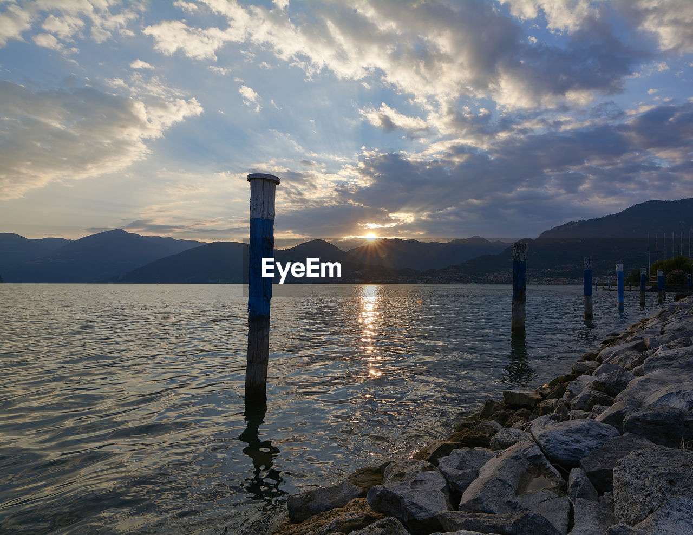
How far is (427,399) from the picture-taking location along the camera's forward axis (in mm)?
9320

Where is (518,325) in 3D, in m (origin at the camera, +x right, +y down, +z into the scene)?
(8.47, 2.86, 18.33)

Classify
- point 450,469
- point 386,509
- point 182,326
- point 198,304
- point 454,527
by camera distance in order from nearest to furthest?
1. point 454,527
2. point 386,509
3. point 450,469
4. point 182,326
5. point 198,304

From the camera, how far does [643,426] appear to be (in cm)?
408

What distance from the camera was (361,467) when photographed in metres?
5.95

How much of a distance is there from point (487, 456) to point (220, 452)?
4.38m

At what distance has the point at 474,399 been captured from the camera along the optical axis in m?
9.39

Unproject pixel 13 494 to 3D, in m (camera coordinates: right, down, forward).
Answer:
(-4.57, 3.11, 5.13)

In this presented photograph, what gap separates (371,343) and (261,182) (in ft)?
38.6

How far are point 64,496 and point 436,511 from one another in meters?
4.96

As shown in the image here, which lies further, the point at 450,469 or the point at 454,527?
the point at 450,469

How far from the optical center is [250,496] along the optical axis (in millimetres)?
5133

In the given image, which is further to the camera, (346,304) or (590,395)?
(346,304)

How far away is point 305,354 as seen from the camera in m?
15.1

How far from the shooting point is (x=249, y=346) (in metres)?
8.42

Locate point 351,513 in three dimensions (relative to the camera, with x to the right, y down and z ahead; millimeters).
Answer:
(54, 2559, 3891)

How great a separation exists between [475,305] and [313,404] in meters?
42.6

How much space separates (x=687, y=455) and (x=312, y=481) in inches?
175

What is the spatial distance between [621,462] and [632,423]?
1.12 meters

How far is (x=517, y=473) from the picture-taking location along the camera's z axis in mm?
4035

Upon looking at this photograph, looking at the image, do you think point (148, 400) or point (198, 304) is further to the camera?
point (198, 304)

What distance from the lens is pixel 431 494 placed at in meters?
3.99

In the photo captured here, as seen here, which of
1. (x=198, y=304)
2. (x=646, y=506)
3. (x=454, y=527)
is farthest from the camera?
(x=198, y=304)
